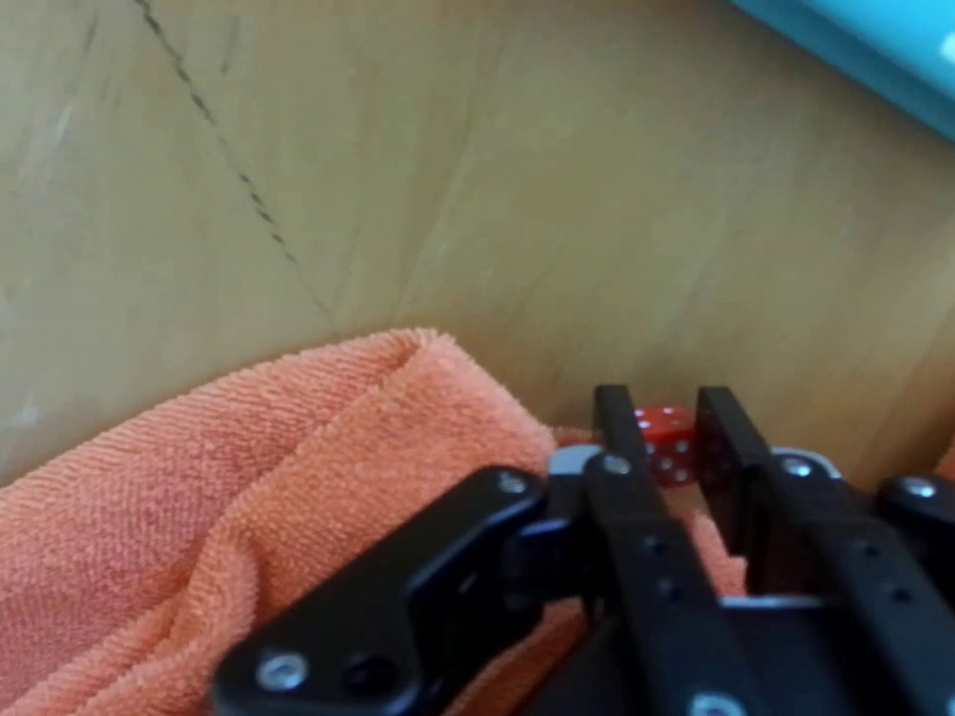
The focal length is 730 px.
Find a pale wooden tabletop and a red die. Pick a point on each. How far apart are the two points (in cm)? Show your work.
Pale wooden tabletop: at (484, 218), depth ≈ 16.4 cm
Red die: at (668, 448), depth ≈ 16.5 cm
Offset across the image ≈ 6.6 cm
Depth offset = 16.5 − 16.4 = 0.1 cm
Total distance = √(offset across the image² + depth offset²) = √(6.6² + 0.1²) = 6.6 cm
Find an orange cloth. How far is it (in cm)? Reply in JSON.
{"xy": [364, 448], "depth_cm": 16.1}
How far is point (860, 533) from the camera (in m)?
0.10
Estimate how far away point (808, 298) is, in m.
0.17
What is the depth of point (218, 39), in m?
0.15
